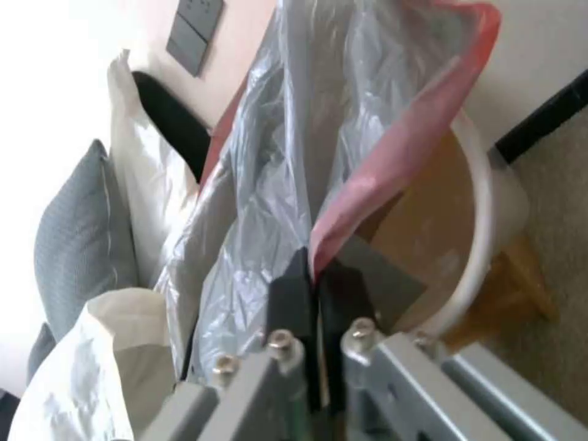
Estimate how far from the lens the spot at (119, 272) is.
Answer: roughly 648 millimeters
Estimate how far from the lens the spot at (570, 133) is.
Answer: roughly 617 millimeters
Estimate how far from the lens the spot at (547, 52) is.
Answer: roughly 573 millimeters
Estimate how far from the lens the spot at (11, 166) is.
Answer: roughly 1165 millimeters
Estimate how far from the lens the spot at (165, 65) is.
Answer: roughly 781 millimeters
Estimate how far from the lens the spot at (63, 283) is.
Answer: roughly 622 millimeters
